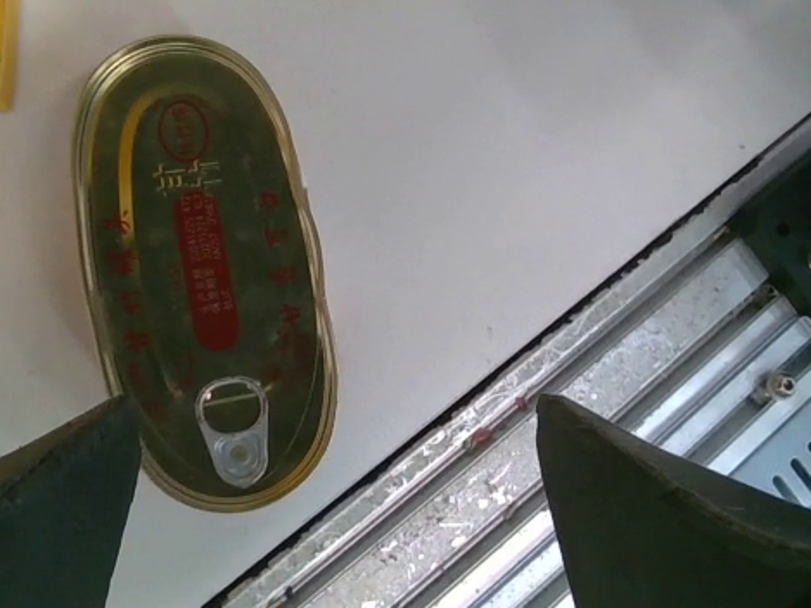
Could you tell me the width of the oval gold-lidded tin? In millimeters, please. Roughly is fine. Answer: 70 millimetres
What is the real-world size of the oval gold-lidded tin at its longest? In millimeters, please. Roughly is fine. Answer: 148 millimetres
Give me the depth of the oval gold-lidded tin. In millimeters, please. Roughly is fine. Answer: 208 millimetres
